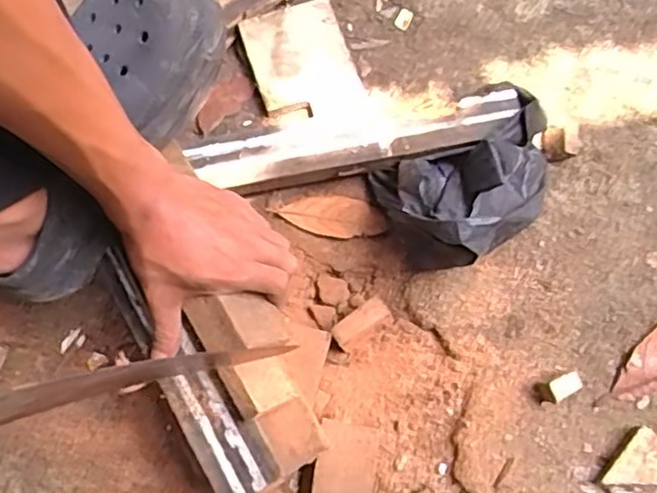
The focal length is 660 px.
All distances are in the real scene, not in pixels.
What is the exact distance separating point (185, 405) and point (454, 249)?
0.820 feet

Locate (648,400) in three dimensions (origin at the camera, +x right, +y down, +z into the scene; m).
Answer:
(0.279, 0.134, 0.573)

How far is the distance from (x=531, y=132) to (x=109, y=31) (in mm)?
383

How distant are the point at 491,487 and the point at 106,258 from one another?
1.219 ft

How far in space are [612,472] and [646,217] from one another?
242 millimetres

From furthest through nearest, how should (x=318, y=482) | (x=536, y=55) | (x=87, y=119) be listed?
1. (x=536, y=55)
2. (x=318, y=482)
3. (x=87, y=119)

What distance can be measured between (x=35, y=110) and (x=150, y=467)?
1.175 ft

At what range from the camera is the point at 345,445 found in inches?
21.87

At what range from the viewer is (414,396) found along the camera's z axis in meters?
0.599

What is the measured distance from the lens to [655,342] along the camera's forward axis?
23.10 inches

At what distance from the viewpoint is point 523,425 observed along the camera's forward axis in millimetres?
569

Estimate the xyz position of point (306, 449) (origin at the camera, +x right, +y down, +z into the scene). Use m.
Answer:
(-0.016, 0.151, 0.485)

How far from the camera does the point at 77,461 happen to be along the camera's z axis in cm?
57.3

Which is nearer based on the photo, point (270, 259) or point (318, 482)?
point (270, 259)

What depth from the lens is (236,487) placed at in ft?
1.522

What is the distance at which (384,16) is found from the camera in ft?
2.396

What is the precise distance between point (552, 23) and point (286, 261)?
16.99 inches

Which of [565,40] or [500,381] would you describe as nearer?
[500,381]

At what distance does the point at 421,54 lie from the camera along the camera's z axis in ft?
2.305

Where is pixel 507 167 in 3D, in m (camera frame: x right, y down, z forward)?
(0.166, -0.073, 0.612)

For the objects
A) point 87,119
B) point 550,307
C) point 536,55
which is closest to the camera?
point 87,119

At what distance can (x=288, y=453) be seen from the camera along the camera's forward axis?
1.577 feet

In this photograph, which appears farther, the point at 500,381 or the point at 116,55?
the point at 500,381
